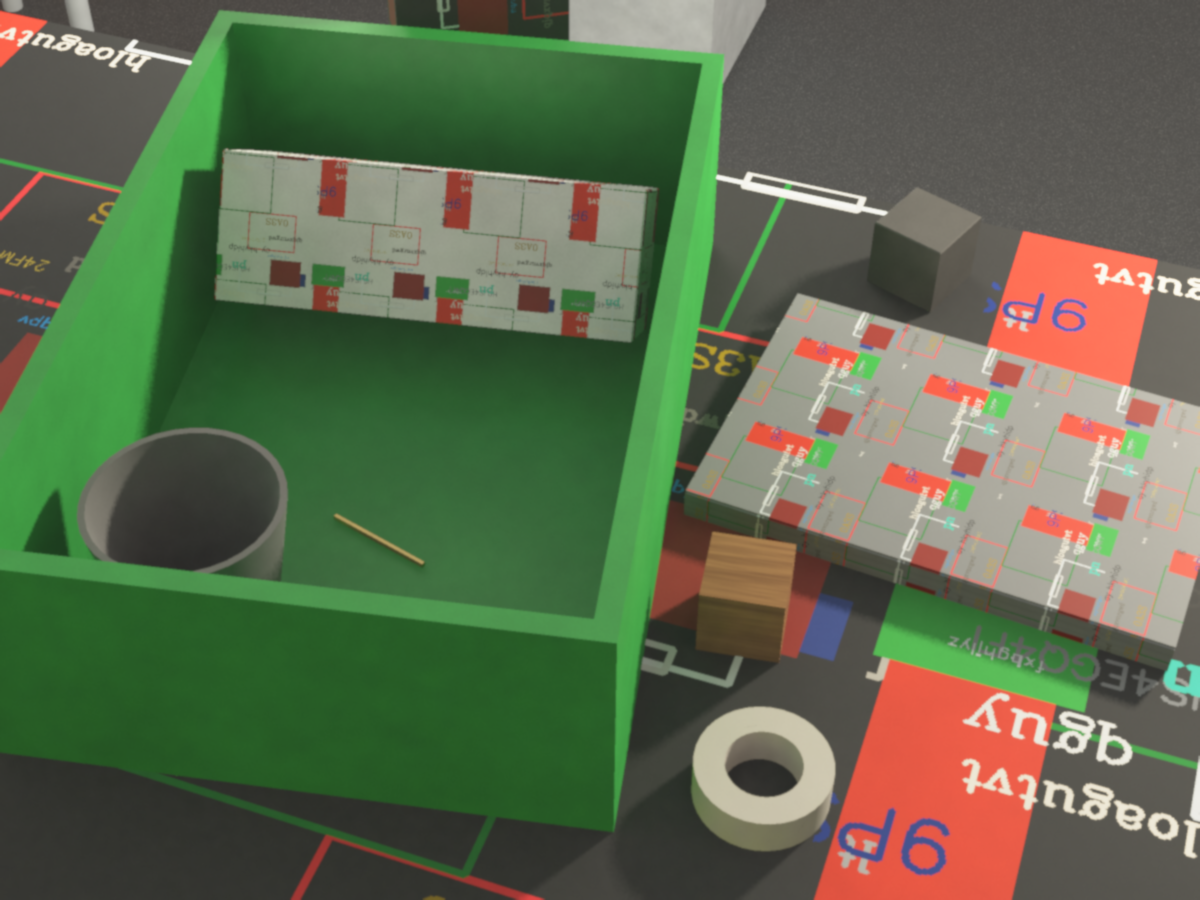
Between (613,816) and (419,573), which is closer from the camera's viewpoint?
(613,816)

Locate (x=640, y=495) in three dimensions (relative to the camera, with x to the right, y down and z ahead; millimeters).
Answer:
(16, 17, 712)

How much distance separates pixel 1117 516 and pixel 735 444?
17.8 centimetres

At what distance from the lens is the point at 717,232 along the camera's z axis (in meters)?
1.017

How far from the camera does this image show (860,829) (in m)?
0.747

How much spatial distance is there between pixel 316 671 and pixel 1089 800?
318 millimetres

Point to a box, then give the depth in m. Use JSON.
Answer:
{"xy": [436, 244], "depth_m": 0.891}

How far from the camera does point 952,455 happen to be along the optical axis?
2.871ft

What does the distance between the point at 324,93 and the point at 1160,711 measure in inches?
20.29

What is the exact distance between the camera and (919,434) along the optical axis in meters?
0.885

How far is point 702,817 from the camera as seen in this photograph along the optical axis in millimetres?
748

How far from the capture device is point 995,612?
2.706ft

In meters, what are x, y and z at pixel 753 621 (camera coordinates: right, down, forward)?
(0.065, 0.073, 0.791)

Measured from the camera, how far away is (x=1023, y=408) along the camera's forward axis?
35.36 inches

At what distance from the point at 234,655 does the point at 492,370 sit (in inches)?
10.82

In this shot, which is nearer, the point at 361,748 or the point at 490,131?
the point at 361,748

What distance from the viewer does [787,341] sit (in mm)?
931

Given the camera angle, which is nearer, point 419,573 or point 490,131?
point 419,573
